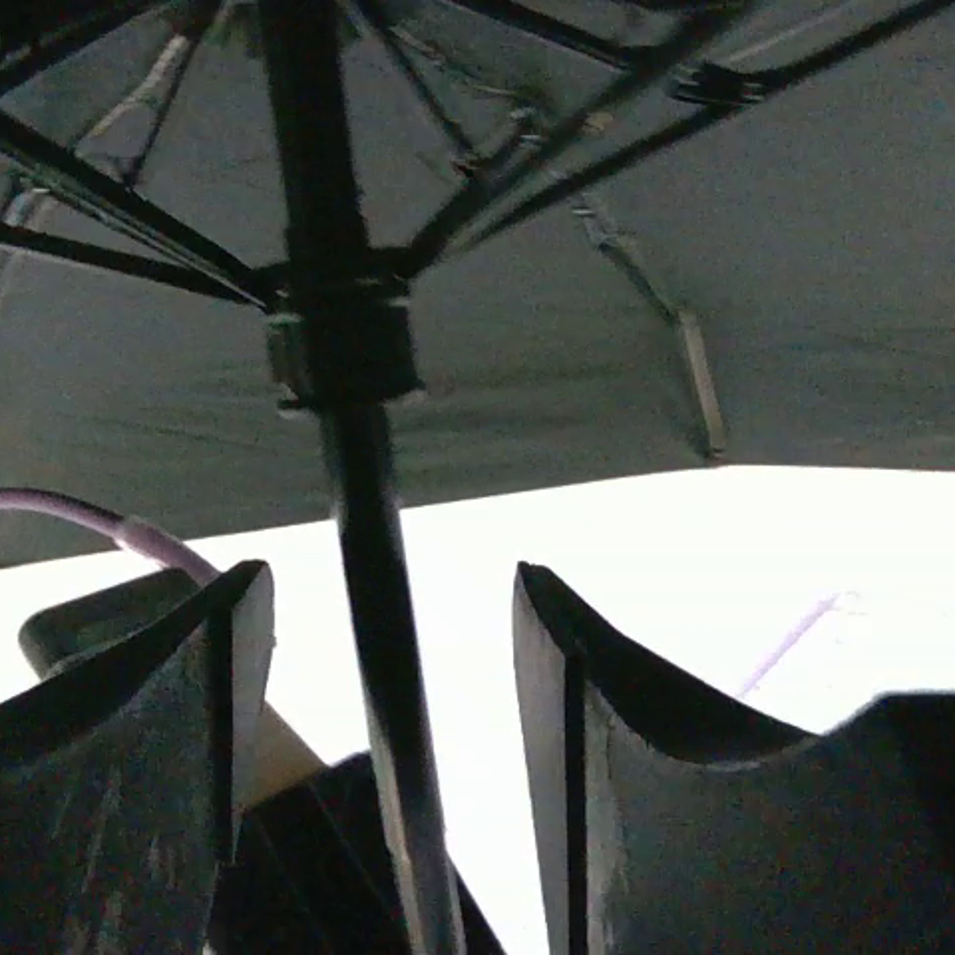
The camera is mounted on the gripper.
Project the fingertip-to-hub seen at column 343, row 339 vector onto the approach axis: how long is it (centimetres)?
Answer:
1.3 cm
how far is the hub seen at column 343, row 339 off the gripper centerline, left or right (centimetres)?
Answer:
0.6 cm left
